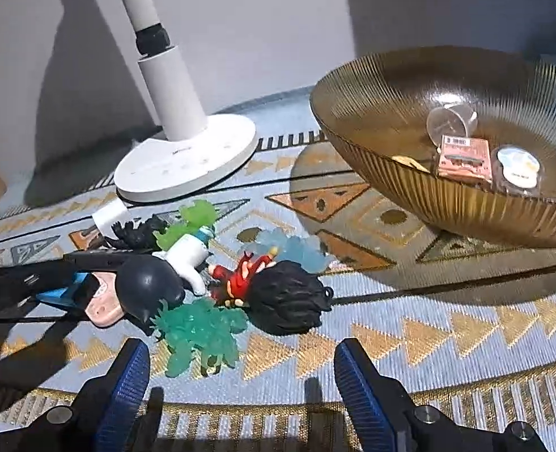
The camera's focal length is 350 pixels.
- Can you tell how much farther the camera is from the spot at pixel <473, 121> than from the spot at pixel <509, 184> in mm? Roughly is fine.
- 54 millimeters
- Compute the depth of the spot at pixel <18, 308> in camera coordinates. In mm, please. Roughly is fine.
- 229 millimeters
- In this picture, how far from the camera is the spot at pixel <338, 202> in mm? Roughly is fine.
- 249 millimeters
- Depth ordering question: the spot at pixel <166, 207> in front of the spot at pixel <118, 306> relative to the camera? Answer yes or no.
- no
